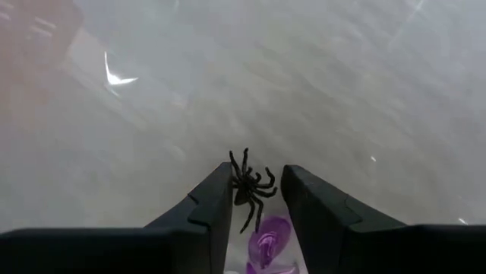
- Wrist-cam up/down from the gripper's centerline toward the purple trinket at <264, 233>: Down.
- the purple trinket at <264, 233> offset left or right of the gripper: Left: 0.1 centimeters.
